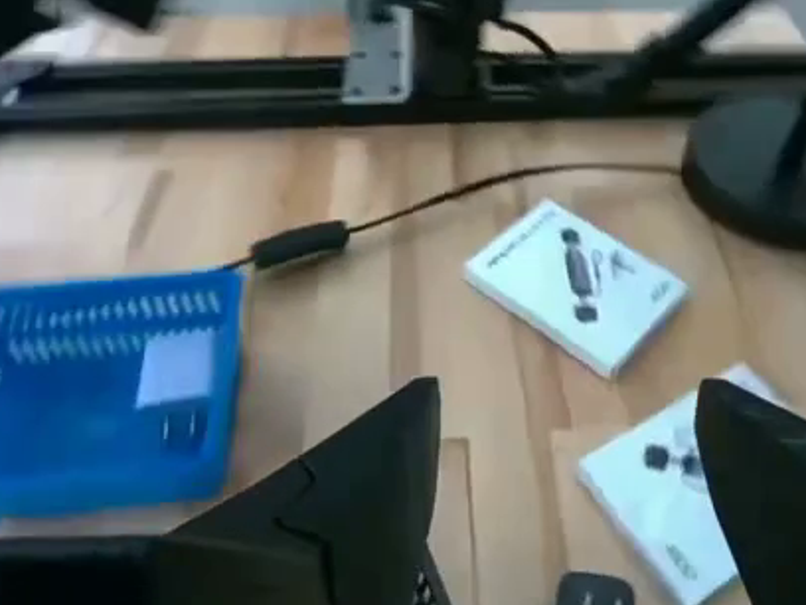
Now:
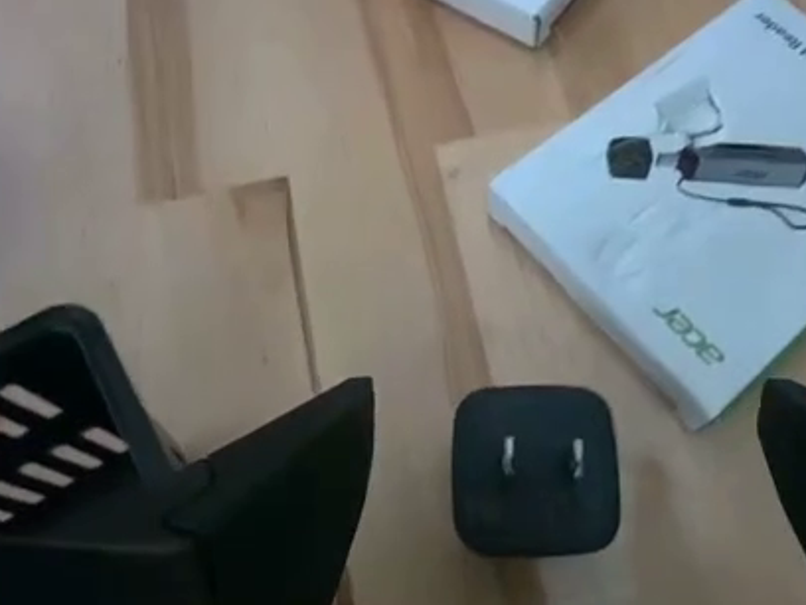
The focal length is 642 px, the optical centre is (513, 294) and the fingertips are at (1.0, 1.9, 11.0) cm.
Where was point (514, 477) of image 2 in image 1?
out of view
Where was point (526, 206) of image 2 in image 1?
[598, 477]
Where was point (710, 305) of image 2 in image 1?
[693, 547]
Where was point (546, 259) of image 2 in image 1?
[607, 509]
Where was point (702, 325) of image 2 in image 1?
[687, 556]
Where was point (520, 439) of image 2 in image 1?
[593, 594]
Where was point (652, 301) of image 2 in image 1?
[663, 540]
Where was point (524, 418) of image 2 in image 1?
[594, 588]
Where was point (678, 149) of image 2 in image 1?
[682, 455]
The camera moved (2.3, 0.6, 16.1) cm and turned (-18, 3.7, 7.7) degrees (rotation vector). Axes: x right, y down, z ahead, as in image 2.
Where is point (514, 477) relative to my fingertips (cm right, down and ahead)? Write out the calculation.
Same point in image 1: out of view, so can't triangulate
Depth by eye ≈ 12.0 cm
Right of the camera = (x − centre x) × depth / focal length = (514 − 513) × 12.0 / 642 = 0.0 cm
Down from the camera = (y − centre y) × depth / focal length = (477 − 294) × 12.0 / 642 = 3.4 cm
Offset = (right, down, depth) − fingertips = (0.0, 3.4, 12.0) − (1.0, 1.9, 11.0) = (-1.0, 1.5, 1.0) cm
Between the fingers? maybe
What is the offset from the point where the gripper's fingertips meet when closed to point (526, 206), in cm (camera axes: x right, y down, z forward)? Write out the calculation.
Same point in image 1: (598, 477)
Lens distortion: small
With the camera's turn undone = (598, 477) rotated by (18, -3.7, -7.7) degrees = (563, 261)
Shift in y = 261 − 206 = 55 px
Pixels from centre = 261 − 294 = -33 px
Depth = (focal length × move down − pixels from centre × move ahead) / shift = (642 × 0.6 − (-33) × 16.1) / 55 = (385.2 − (-531.3)) / 55 = 916.5 / 55 = 16.7 cm
Right of the camera = (x − centre x) × depth / focal length = (526 − 513) × 16.7 / 642 = 0.3 cm
Down from the camera = (y − centre y) × depth / focal length = (206 − 294) × 16.7 / 642 = -2.3 cm
Offset = (right, down, depth) − fingertips = (0.3, -2.3, 16.7) − (1.0, 1.9, 11.0) = (-0.7, -4.2, 5.7) cm
Between the fingers? no
